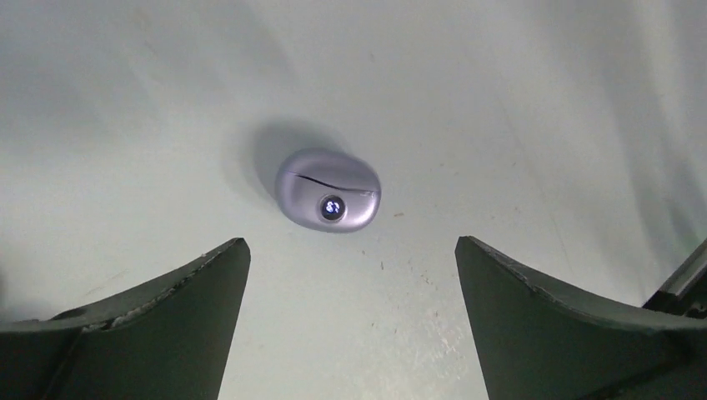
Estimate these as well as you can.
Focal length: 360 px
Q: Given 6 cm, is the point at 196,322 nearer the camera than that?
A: no
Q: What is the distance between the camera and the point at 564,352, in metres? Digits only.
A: 0.072
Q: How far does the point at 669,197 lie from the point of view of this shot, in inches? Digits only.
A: 14.6
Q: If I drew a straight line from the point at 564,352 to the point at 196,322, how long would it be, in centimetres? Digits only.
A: 9.2
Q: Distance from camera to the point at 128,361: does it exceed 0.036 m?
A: yes
